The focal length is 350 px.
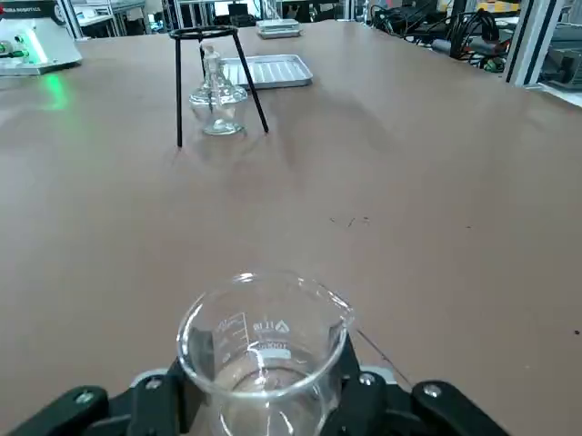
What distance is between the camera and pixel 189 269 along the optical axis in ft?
0.84

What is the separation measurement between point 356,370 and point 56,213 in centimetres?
32.9

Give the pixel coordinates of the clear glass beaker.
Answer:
(261, 349)

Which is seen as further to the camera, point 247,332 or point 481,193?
point 481,193

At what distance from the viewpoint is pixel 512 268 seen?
0.24 meters

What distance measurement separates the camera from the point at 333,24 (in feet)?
4.85

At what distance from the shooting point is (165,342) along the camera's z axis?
20.5 centimetres

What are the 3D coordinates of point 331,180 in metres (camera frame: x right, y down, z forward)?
(0.040, -0.040, 0.359)

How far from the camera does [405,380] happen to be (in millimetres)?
180

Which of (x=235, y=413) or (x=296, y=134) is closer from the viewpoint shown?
(x=235, y=413)

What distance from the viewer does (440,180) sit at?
0.35 metres

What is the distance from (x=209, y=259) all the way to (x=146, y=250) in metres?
0.05

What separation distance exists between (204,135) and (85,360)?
0.34 m

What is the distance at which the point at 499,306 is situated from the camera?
0.22m

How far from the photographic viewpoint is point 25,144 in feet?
1.57

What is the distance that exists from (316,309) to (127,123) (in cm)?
49.9

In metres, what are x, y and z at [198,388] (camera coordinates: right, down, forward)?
(-0.031, 0.056, 0.117)

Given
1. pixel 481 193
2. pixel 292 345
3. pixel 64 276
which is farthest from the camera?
pixel 481 193
